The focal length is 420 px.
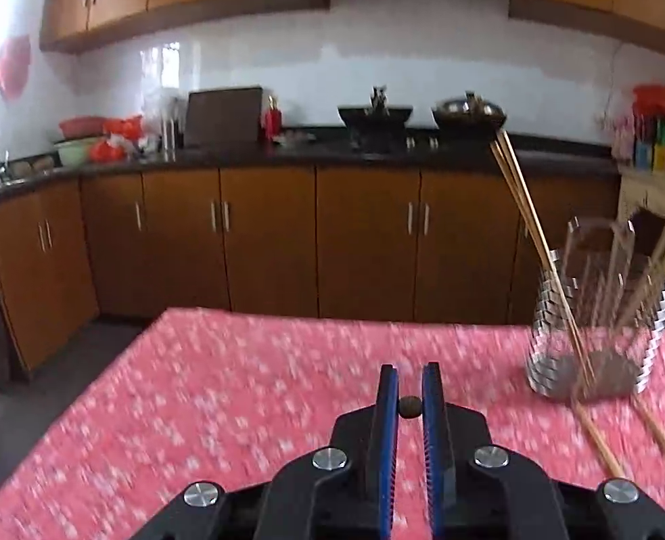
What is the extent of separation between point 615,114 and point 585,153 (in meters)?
0.294

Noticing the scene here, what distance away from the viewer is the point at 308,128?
1.957 meters

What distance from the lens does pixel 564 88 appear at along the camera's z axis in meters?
1.689

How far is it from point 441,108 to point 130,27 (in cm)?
164.0

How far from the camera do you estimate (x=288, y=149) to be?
1630mm

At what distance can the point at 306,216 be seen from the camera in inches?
59.99

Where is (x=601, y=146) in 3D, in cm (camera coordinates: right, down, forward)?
(134.1, -64.6, 173.7)

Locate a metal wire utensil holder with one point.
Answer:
(599, 337)

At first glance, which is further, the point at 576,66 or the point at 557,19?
the point at 576,66

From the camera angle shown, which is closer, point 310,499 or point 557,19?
point 310,499

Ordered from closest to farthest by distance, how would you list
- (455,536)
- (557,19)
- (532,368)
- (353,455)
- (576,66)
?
(455,536) → (353,455) → (532,368) → (557,19) → (576,66)

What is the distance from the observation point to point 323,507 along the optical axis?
0.230 feet

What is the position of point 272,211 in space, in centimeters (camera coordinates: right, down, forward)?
(-22.5, -21.5, 153.7)

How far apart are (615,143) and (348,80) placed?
1.372 metres

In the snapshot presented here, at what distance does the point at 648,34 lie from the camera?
4.306 feet

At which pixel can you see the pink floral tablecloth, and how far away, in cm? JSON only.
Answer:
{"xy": [210, 408], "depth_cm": 36.7}

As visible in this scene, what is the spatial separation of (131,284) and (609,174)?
2050 millimetres

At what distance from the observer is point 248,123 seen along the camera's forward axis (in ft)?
6.293

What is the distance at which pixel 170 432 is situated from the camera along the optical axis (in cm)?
33.2
